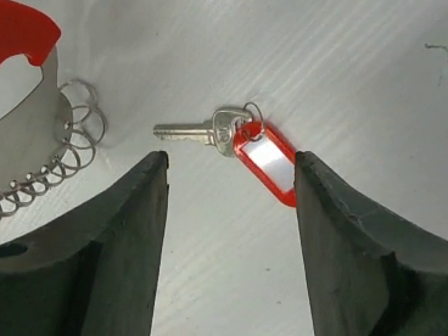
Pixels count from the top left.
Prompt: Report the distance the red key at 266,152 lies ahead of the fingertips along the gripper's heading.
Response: 4 cm

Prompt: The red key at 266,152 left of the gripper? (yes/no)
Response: No

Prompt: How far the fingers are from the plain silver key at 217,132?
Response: 8 cm

